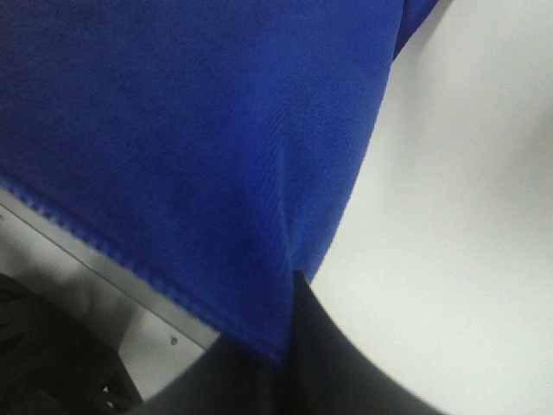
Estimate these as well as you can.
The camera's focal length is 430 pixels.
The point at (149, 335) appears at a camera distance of 63.2 centimeters.
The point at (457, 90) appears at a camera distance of 27.3 centimeters.
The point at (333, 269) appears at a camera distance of 31.6 centimeters.
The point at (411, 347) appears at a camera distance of 31.8 centimeters.
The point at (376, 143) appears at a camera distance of 29.0 centimeters.
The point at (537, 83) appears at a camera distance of 26.3 centimeters.
